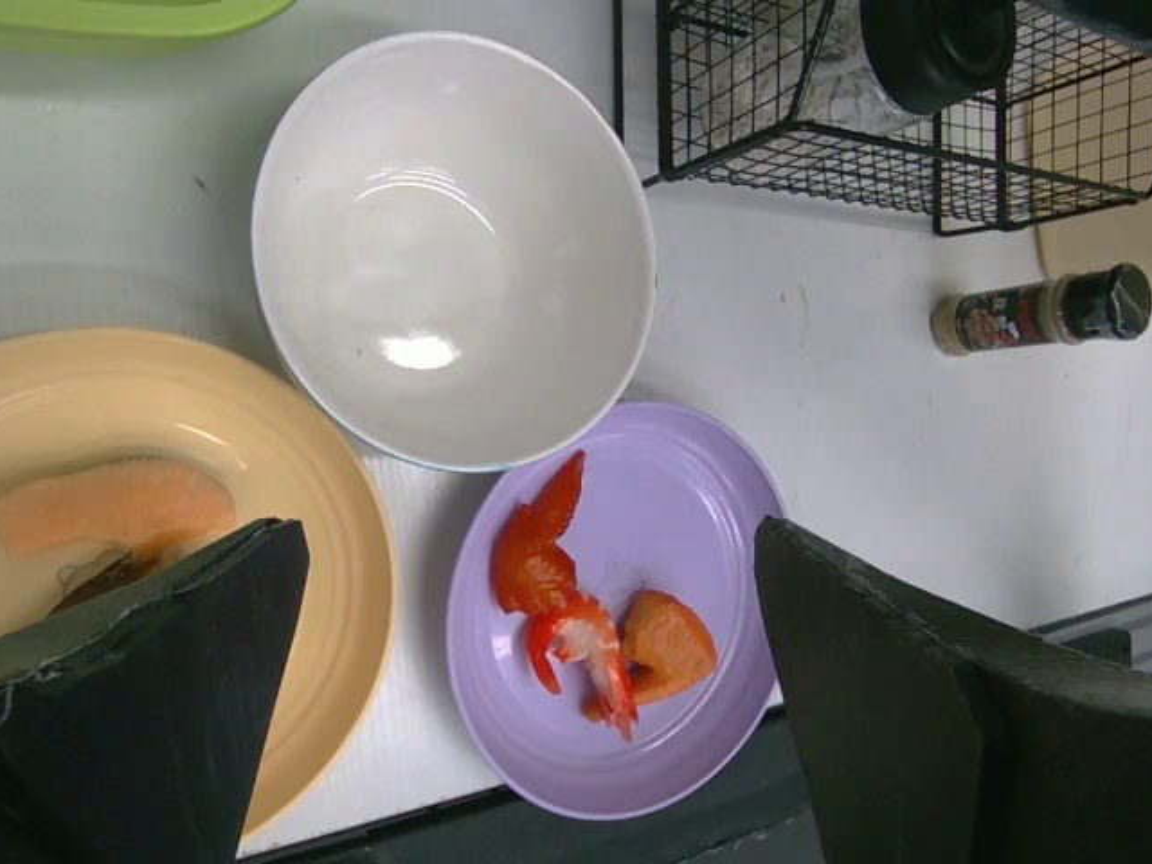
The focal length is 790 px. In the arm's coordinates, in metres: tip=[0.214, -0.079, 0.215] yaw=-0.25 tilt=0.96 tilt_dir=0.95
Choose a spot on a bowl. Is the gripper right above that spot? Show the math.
Bowl: at (458, 256)
Going straight down, the gripper lands at: (316, 482)
Error right in the image ≈ 0.062 m
Error up in the image ≈ 0.097 m
Image right, in the arm's axes = (cos(yaw), sin(yaw)) = (cos(-0.25), sin(-0.25)) = (0.969, -0.247)
Image up, in the arm's axes = (-sin(yaw), cos(yaw)) = (0.247, 0.969)
Move = error right · image right + error up · image up = 0.062 · (0.969, -0.247) + 0.097 · (0.247, 0.969) = (0.084, 0.079) m
Target = tip + move = (0.214, -0.079) + (0.084, 0.079) = (0.298, 0.000) m
Length of the move = √(0.084² + 0.079²) = 0.115 m
Lined up (within 0.02 m)? 0.115 ≥ 0.02, so no
